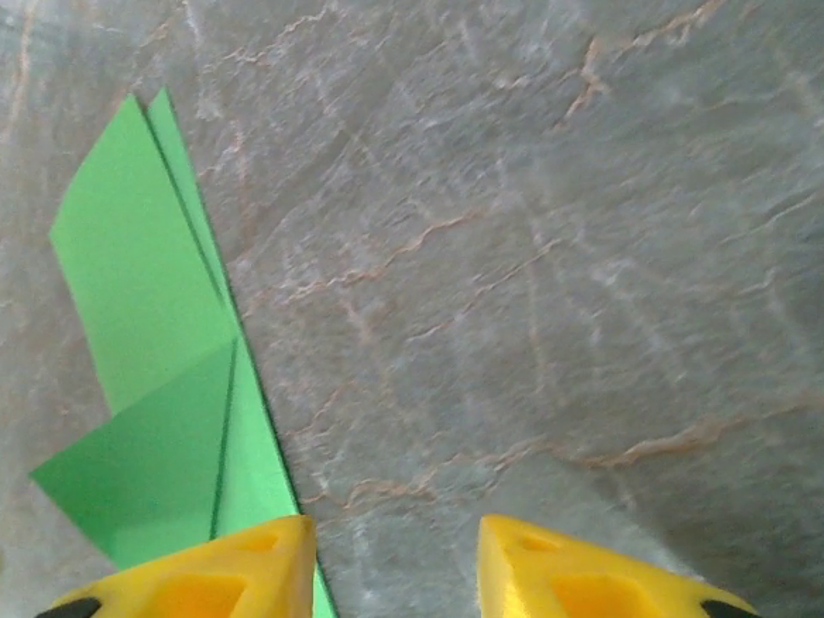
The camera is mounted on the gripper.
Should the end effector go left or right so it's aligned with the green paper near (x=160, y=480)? left
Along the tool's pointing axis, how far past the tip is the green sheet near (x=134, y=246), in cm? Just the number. 14.1
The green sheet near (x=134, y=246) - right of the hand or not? No
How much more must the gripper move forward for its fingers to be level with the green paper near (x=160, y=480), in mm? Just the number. 99
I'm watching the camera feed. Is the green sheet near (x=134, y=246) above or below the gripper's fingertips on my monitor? Above
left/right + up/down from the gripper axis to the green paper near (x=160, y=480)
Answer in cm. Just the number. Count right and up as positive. [-9.3, -7.3]
